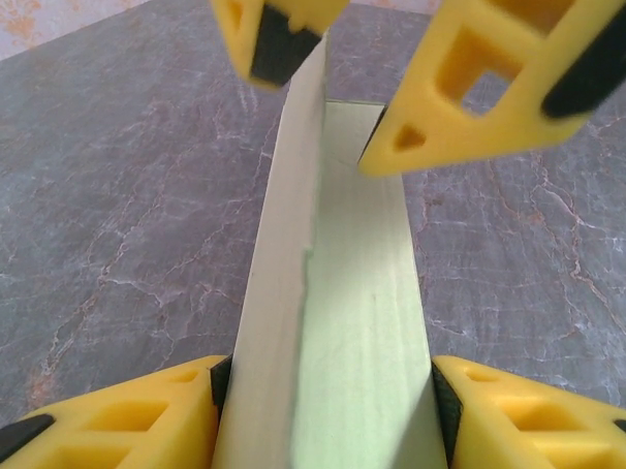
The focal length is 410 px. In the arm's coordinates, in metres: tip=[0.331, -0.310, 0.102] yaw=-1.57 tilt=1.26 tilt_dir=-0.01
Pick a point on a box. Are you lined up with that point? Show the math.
Box: pixel (350, 325)
Going straight down, the gripper lands at: (330, 374)
Gap right in the picture ≈ 0.003 m
Gap up in the picture ≈ 0.003 m
Picture right, in the arm's axes = (cos(yaw), sin(yaw)) = (cos(-1.57), sin(-1.57)) = (0.001, -1.000)
Picture up, in the arm's axes = (-sin(yaw), cos(yaw)) = (1.000, 0.001)
Move = gap right * picture right + gap up * picture up = 0.003 * (0.001, -1.000) + 0.003 * (1.000, 0.001) = (0.003, -0.003) m
Goal = tip + move = (0.331, -0.310) + (0.003, -0.003) = (0.334, -0.313) m
Length of the move = sqrt(0.003^2 + (-0.003)^2) = 0.004 m
Lined up (within 0.02 m)? 0.004 < 0.02, so yes
